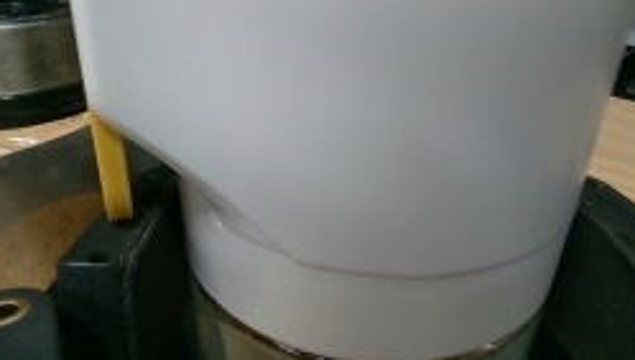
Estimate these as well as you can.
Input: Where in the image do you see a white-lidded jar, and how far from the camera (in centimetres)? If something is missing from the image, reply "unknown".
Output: (348, 172), 5.3 centimeters
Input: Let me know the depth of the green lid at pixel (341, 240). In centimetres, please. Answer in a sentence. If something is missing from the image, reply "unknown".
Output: unknown
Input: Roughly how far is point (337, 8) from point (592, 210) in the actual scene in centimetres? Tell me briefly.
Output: Straight-line distance, point (337, 8) to point (592, 210): 5.2 centimeters.
